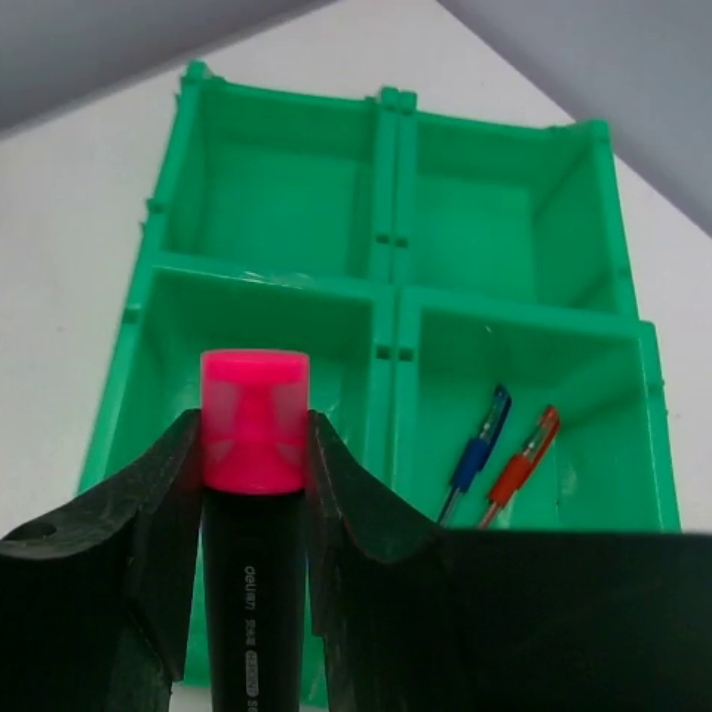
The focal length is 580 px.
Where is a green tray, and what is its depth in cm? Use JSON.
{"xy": [439, 255], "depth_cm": 37.3}
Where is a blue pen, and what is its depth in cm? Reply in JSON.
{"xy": [476, 453], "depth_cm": 30.7}
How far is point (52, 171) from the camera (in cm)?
38.5
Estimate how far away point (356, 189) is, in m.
0.380
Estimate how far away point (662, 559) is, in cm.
3.2
